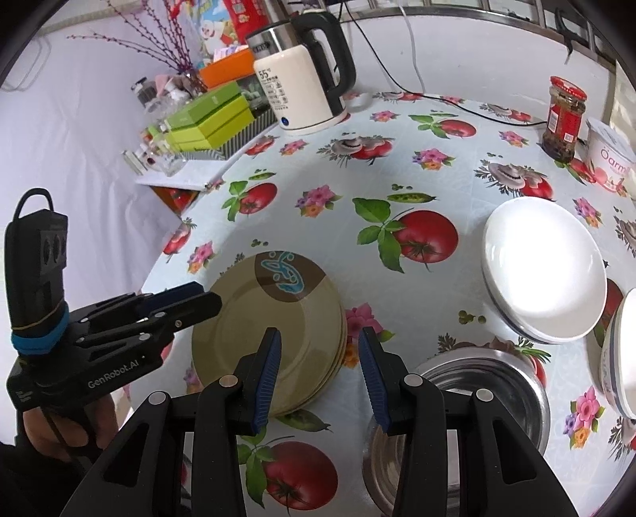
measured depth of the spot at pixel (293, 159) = 37.5 cm.
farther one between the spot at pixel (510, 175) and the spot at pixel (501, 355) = The spot at pixel (510, 175).
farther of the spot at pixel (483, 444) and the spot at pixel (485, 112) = The spot at pixel (485, 112).
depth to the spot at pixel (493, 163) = 24.5 cm.
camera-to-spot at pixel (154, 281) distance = 33.9 cm.
